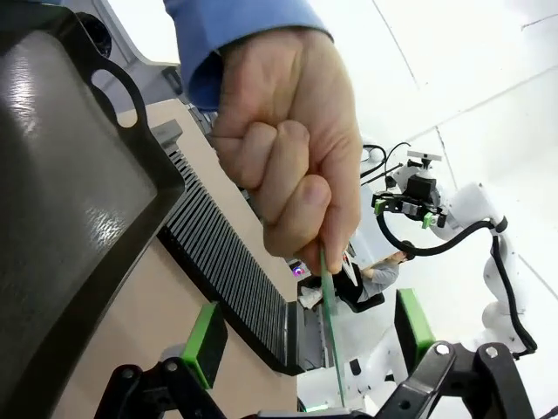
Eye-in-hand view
**From the camera's point of view, is the surface at 443,139 more than 2.1m away? Answer yes or no.**
Yes.

**farther from camera: the surface at 191,146 than the surface at 544,119? Answer yes or no.**
No.

**Compare the surface at 523,177 with the surface at 205,169: which one is closer to the camera?**
The surface at 205,169.

**what is distance of the surface at 530,340 to the camera
A rough figure will do.**
0.6m.

**What's the range from the camera to the surface at 539,217? A rough figure will do.**
3.1m.

